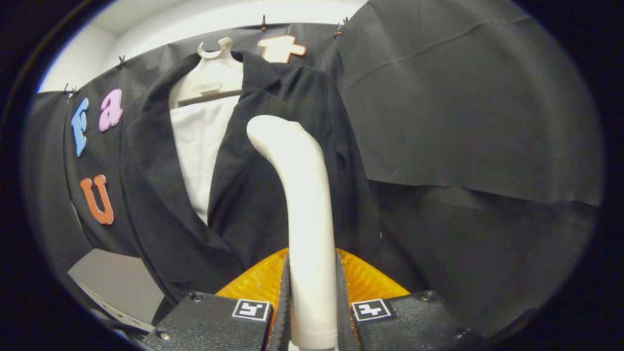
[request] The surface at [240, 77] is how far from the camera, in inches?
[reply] Depth: 10.2 inches.
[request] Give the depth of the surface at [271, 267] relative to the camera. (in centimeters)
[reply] 11.0 centimeters from the camera.
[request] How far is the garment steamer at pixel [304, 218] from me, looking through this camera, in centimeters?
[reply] Roughly 12.2 centimeters.
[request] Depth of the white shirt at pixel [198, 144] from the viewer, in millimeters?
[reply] Looks like 242 millimeters.
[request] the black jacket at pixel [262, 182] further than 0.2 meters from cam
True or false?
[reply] true
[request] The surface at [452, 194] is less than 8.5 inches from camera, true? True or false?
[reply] false
